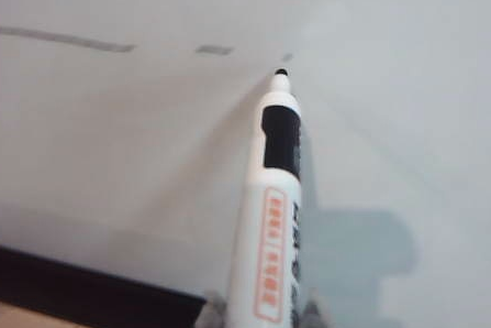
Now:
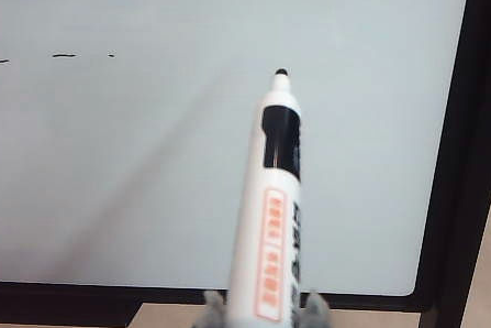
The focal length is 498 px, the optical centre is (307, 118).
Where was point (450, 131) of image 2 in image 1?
out of view
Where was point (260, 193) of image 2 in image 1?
moved
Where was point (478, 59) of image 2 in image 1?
out of view
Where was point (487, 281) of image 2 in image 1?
out of view
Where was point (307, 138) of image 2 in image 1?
out of view
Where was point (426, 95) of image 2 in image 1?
out of view
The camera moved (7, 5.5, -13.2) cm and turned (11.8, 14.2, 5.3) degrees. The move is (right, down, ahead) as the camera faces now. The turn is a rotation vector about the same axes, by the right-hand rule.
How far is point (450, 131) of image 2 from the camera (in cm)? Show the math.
Match in image 1: out of view, so can't triangulate
Depth by eye ~ 32.0 cm
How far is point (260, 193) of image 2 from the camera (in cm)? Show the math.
Match in image 1: it moved, so can't triangulate
Depth by eye ~ 12.0 cm
